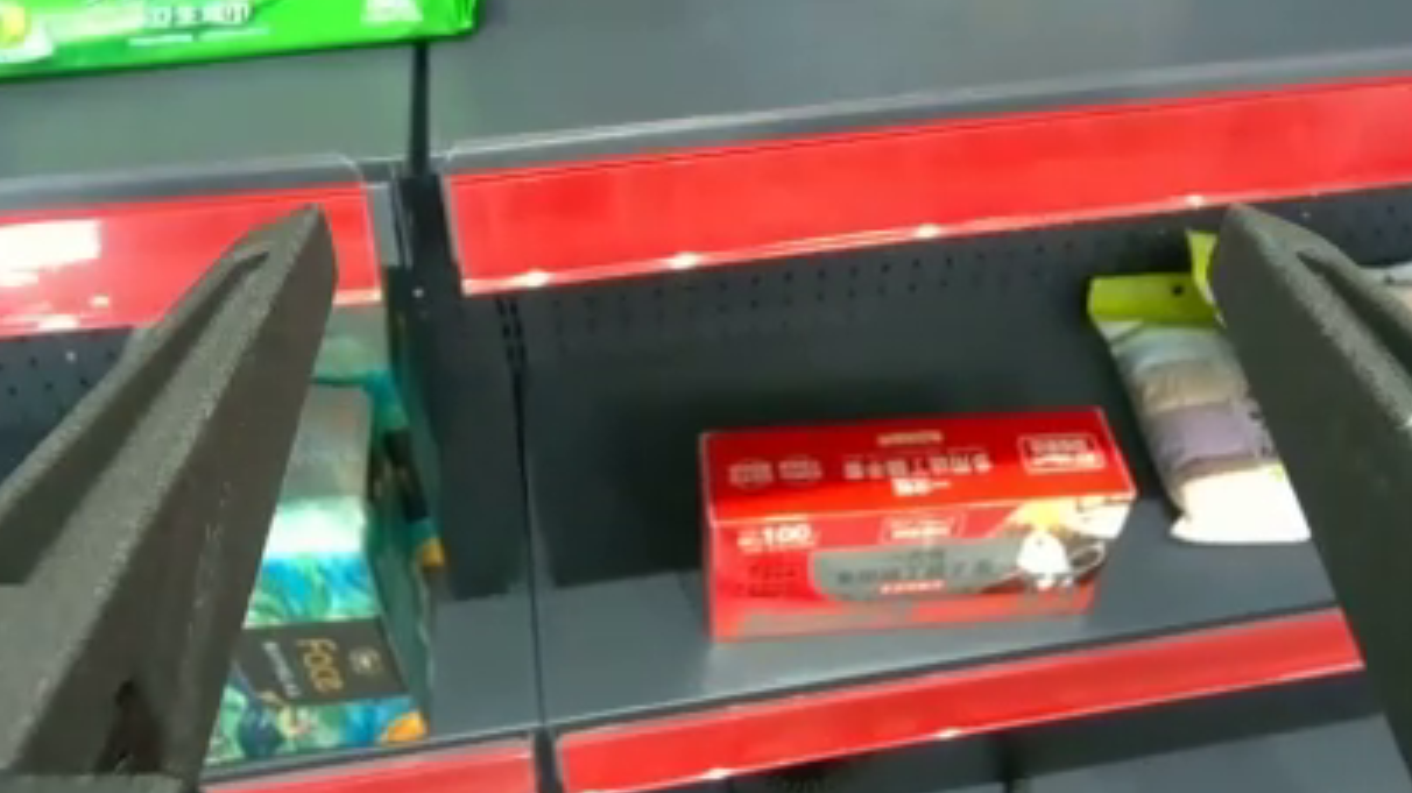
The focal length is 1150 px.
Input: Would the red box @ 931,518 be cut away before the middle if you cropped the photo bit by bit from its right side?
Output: Yes.
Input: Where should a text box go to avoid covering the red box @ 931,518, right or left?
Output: Left.
